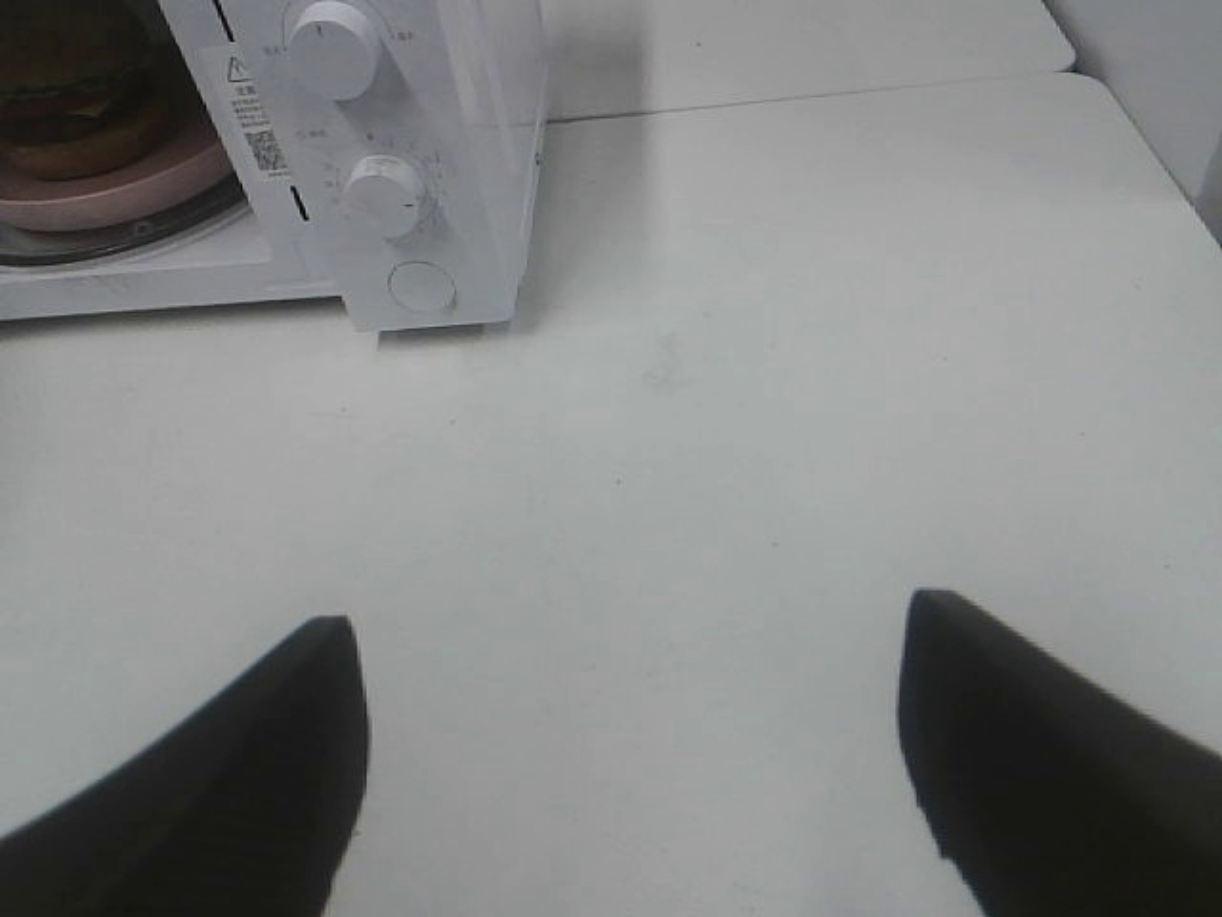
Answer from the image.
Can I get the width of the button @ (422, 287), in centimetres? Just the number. 3.5
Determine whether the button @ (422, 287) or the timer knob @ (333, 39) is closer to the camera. timer knob
